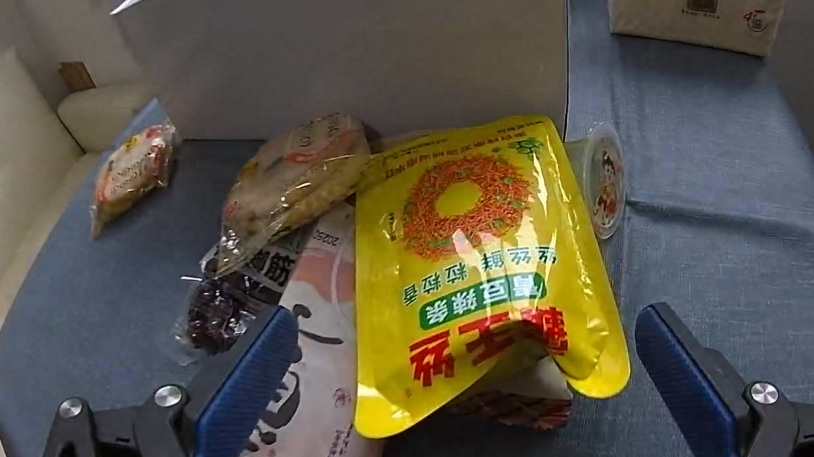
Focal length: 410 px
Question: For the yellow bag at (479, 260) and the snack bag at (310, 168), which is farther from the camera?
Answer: the snack bag

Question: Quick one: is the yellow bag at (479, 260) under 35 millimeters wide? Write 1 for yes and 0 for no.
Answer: 0

